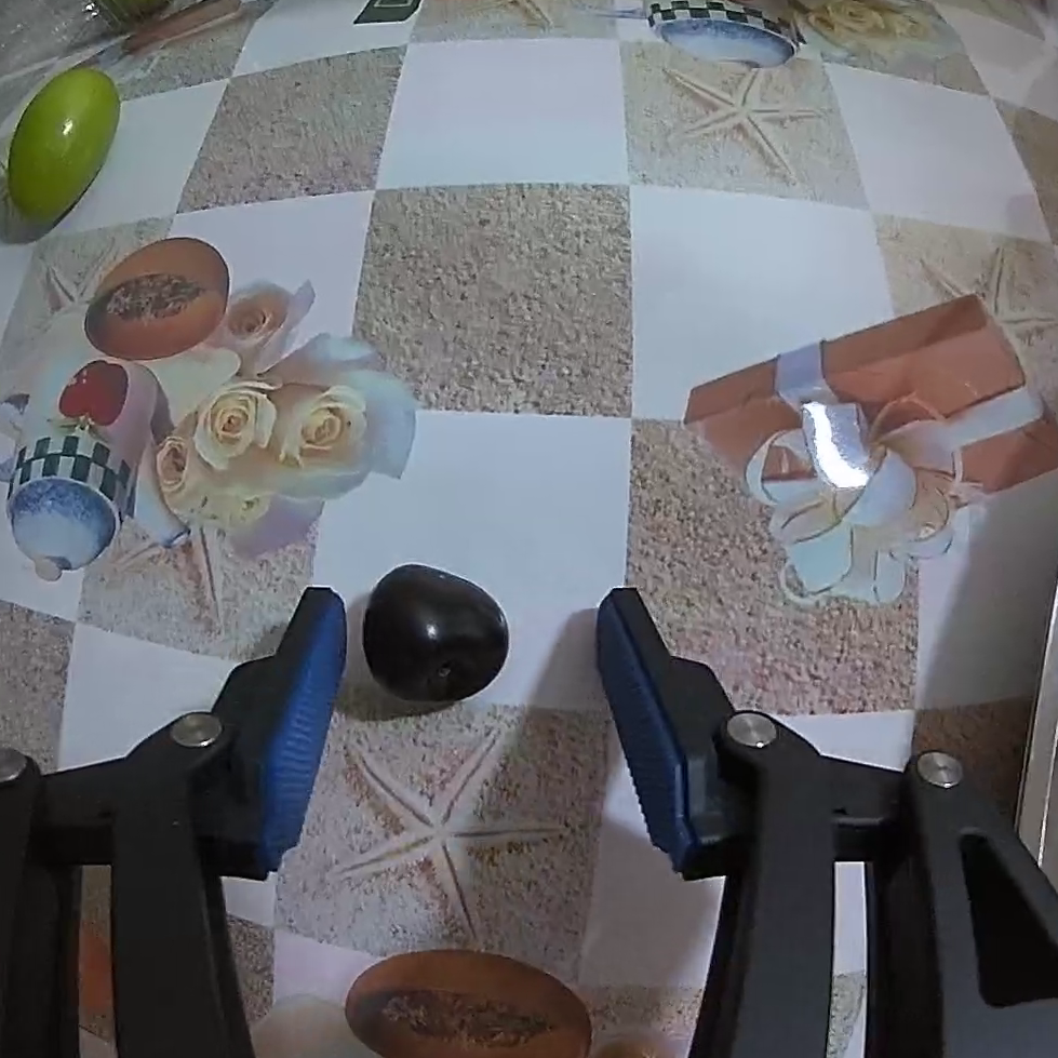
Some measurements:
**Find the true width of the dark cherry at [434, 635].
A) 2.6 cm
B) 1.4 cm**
A

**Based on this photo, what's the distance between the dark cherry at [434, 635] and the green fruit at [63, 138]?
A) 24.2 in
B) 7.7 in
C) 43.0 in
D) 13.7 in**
B

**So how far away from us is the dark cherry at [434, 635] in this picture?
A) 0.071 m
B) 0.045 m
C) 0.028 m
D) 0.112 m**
D

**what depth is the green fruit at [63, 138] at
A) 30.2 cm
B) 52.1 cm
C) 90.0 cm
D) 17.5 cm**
D

